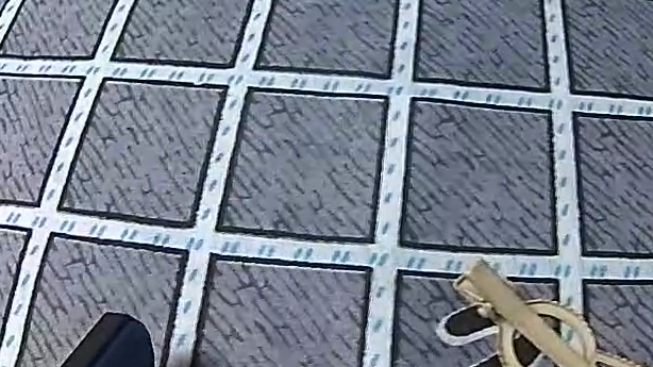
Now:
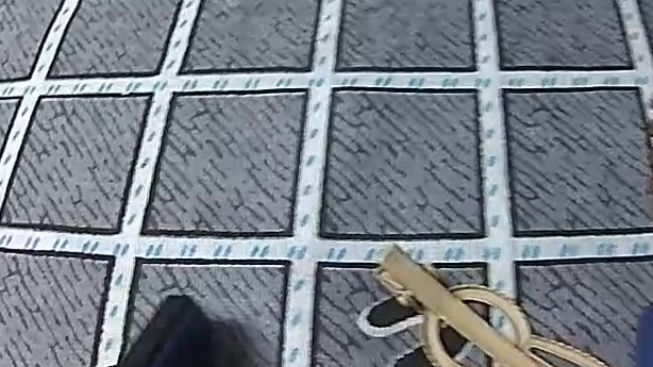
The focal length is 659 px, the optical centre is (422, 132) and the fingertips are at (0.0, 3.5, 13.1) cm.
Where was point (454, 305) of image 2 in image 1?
[530, 317]
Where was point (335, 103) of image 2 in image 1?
[414, 113]
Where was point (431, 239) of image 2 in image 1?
[506, 254]
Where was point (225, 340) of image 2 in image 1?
[304, 342]
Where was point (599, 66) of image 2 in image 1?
out of view
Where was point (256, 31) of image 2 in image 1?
[333, 32]
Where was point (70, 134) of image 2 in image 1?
[138, 121]
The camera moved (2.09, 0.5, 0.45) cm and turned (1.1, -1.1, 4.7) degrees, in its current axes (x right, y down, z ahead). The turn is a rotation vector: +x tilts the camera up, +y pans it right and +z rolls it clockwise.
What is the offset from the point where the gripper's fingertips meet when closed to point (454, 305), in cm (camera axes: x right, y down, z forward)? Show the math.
Match in image 1: (530, 317)
Lens distortion: small
Corrected for the turn = (530, 317) rotated by (-1.1, 1.1, -4.7) degrees = (559, 321)
Disparity in x = 559 - 454 = 105 px
Pixels from centre = 559 - 422 = 137 px
Depth = (focal length * move right - pixels from centre * move ahead) / disparity = (659 * 2.09 - 137 * 0.45) / 105 = (1377.31 - 61.65) / 105 = 1315.66 / 105 = 12.5 cm
Right of the camera = (x - centre x) * depth / focal length = (454 - 422) * 12.5 / 659 = 0.6 cm
Down from the camera = (y - centre y) * depth / focal length = (305 - 132) * 12.5 / 659 = 3.3 cm
From the fingertips = (right, down, depth) - fingertips = (0.6, 3.3, 12.5) - (0.0, 3.5, 13.1) = (0.6, -0.2, -0.6) cm
Would the fingertips close on that exact spot? yes
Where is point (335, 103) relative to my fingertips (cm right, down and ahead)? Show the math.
Match in image 1: (414, 113)
Lens distortion: small
Corrected for the turn = (414, 113) rotated by (-1.1, 1.1, -4.7) degrees = (426, 126)
Disparity in x = 426 - 335 = 91 px
Pixels from centre = 426 - 422 = 4 px
Depth = (focal length * move right - pixels from centre * move ahead) / disparity = (659 * 2.09 - 4 * 0.45) / 91 = (1377.31 - 1.8) / 91 = 1375.51 / 91 = 15.1 cm
Right of the camera = (x - centre x) * depth / focal length = (335 - 422) * 15.1 / 659 = -2.0 cm
Down from the camera = (y - centre y) * depth / focal length = (103 - 132) * 15.1 / 659 = -0.7 cm
From the fingertips = (right, down, depth) - fingertips = (-2.0, -0.7, 15.1) - (0.0, 3.5, 13.1) = (-2.0, -4.2, 2.0) cm
Would the fingertips close on that exact spot? no
